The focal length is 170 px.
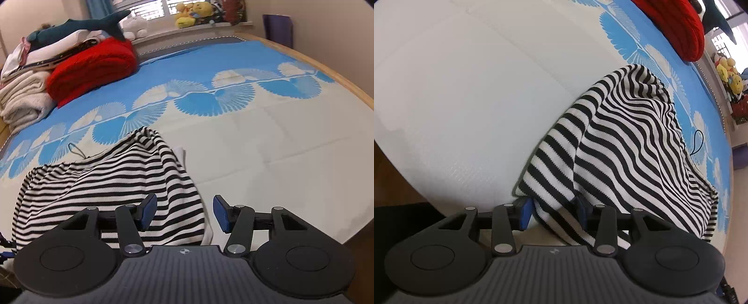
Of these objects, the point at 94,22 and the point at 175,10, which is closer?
the point at 94,22

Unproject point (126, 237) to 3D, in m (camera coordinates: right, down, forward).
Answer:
(-0.025, 0.033, 0.064)

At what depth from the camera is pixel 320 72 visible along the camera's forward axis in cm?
52.9

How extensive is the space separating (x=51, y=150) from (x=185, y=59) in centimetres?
79.4

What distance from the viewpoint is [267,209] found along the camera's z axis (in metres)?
0.254

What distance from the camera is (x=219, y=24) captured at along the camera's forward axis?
1.069 m

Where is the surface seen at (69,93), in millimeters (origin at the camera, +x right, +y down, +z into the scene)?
(-693, -374, 814)

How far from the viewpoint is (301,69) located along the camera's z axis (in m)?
0.569

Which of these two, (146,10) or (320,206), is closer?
(320,206)

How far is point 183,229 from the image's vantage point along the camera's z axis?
0.241m

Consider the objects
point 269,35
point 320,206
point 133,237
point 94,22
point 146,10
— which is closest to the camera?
point 133,237

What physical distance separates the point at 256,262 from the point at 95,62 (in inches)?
39.19

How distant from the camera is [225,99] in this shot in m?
0.496

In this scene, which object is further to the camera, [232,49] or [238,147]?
[232,49]

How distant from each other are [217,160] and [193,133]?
102 mm

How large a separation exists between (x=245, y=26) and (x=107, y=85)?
114.5 centimetres

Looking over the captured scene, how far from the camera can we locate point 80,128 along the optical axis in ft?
1.906

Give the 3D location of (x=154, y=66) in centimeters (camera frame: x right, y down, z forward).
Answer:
(-18.3, -50.7, 87.9)

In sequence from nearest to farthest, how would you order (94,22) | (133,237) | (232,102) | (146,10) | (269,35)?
(133,237) < (232,102) < (94,22) < (269,35) < (146,10)

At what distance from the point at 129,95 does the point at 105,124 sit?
19.3 cm

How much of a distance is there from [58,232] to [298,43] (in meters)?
1.446

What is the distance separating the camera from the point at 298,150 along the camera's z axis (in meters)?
0.314

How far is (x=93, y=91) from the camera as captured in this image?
0.854 meters
